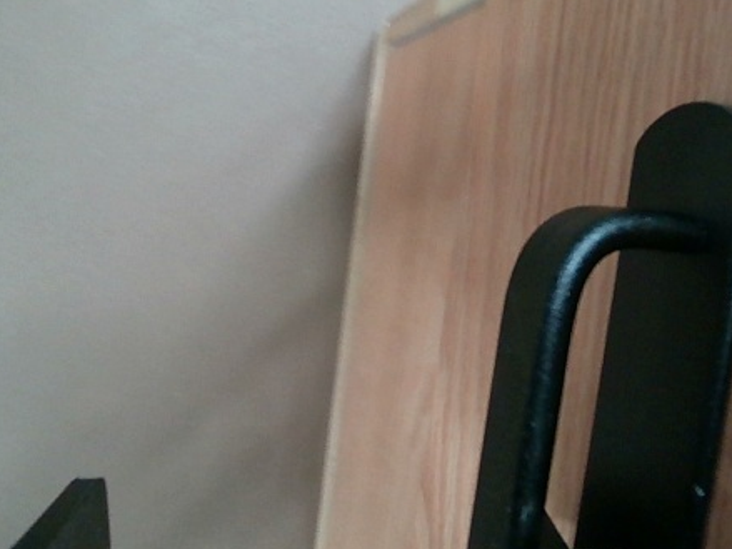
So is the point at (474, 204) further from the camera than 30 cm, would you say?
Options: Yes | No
No
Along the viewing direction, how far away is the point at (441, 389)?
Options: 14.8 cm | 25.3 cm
25.3 cm
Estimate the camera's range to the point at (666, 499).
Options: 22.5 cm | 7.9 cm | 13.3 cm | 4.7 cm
13.3 cm
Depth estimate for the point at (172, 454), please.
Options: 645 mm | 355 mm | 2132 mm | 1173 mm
355 mm
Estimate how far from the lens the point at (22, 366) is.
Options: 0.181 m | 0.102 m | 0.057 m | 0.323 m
0.323 m
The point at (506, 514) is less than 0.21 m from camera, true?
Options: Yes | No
Yes
